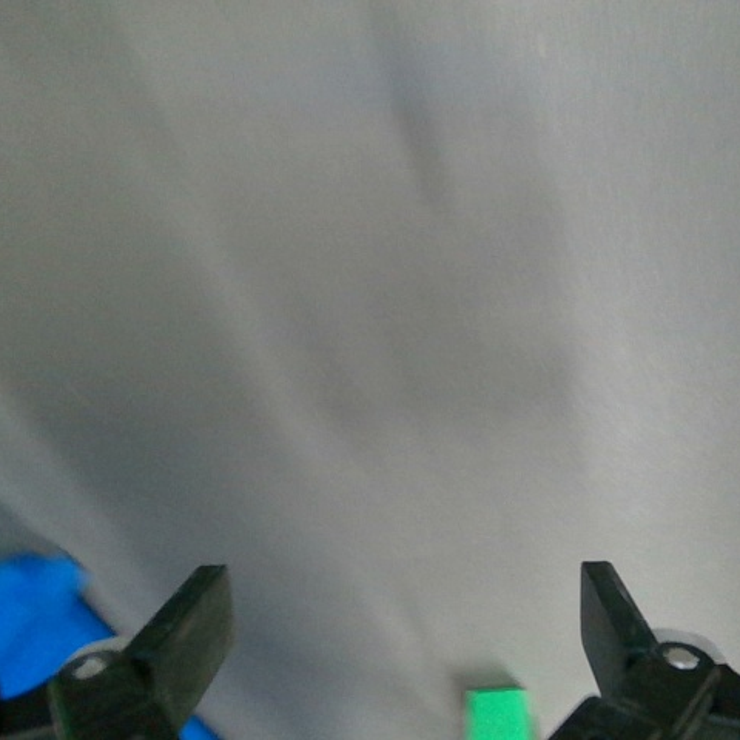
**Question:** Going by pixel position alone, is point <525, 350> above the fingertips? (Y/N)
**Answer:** Y

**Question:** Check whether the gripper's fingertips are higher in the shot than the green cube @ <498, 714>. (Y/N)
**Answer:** Y

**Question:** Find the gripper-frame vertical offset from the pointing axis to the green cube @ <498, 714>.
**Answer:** 16.3 centimeters down

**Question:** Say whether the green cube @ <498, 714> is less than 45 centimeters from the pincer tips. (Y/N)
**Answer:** Y

